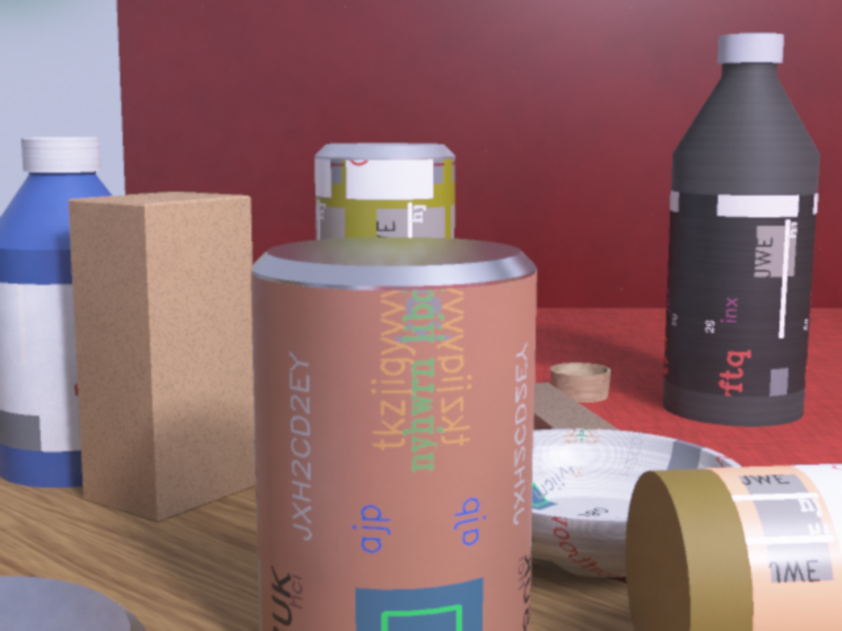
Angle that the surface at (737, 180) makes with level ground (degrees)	90 degrees
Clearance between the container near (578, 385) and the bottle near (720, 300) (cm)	2.8 cm
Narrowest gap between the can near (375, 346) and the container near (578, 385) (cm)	25.1 cm
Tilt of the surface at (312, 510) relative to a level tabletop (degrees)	90 degrees
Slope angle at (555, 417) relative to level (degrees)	0 degrees
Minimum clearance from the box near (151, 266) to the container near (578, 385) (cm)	19.9 cm
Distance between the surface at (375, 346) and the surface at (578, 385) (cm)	33.5 cm
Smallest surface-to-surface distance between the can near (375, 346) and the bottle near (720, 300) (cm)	23.9 cm
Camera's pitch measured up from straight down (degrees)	80 degrees
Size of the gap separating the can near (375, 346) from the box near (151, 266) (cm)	9.1 cm
